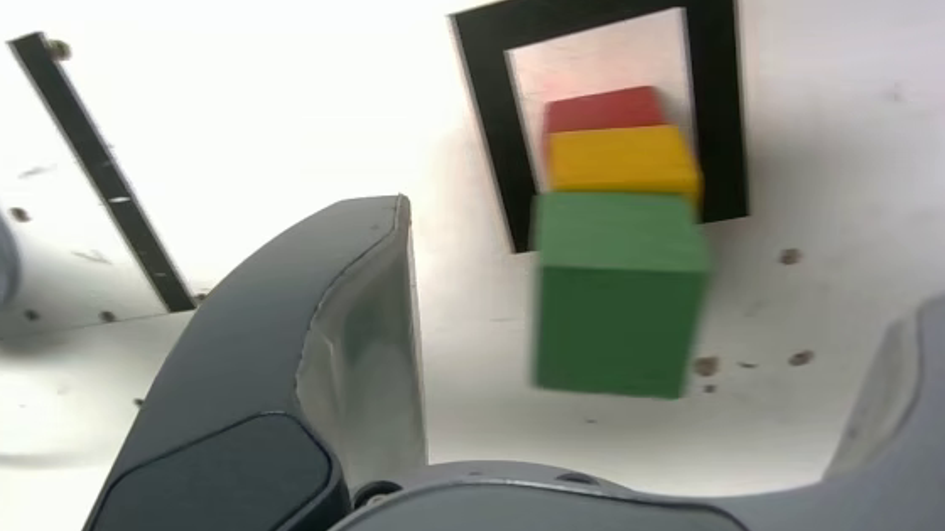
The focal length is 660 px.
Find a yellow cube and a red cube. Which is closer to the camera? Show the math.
Yellow cube: pixel (623, 160), depth ~ 19.4 cm
Red cube: pixel (601, 110), depth ~ 23.6 cm
Comparison: 19.4 < 23.6
Answer: yellow cube
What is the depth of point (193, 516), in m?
0.066
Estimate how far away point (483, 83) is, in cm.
25.7
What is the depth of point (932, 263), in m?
0.260
